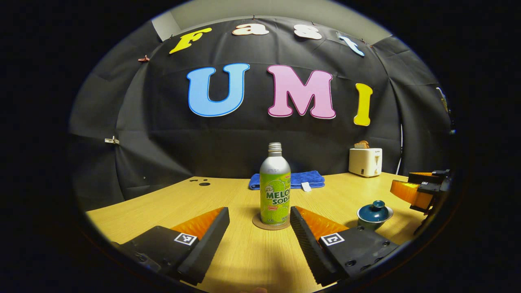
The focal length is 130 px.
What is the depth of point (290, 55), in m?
0.544
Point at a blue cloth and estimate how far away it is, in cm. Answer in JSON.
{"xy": [311, 177], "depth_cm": 57.5}
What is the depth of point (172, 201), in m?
0.346
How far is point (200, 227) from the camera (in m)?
0.091
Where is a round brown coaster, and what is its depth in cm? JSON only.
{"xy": [255, 220], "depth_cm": 27.7}
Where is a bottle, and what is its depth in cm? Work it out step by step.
Location: (275, 171)
Edges: (259, 183), (290, 183)
Apparent span = 290 − 259 = 31 px
True span ≈ 6.0 cm
Distance from the camera = focal length × true span / apparent span = 130 × 6.0 / 31 = 25.2 cm
